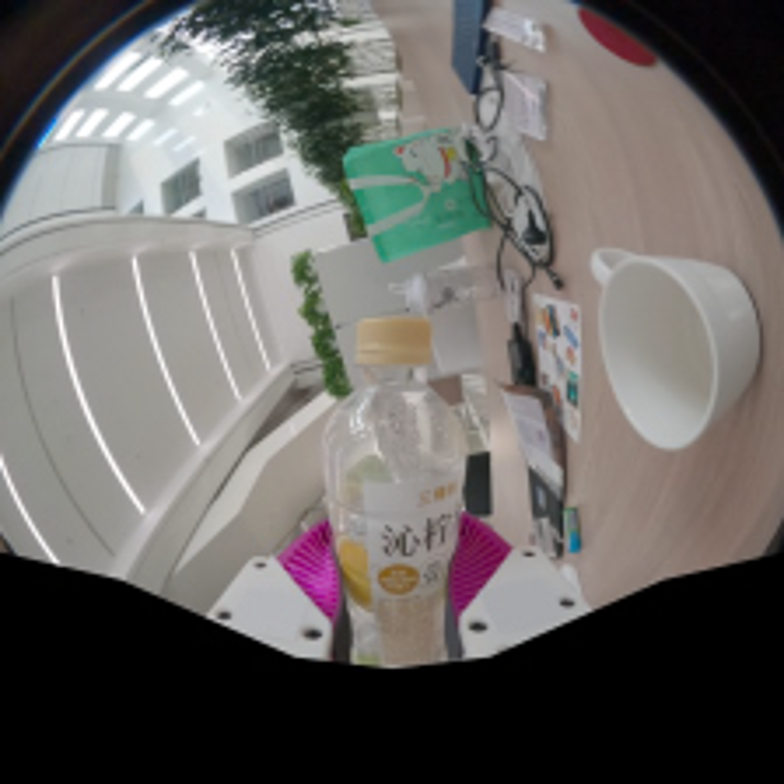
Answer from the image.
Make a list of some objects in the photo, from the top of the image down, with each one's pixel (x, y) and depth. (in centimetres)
green paper bag: [411, 194], 49.7 cm
sticker sheet: [558, 323], 39.2 cm
green plant: [323, 341], 324.5 cm

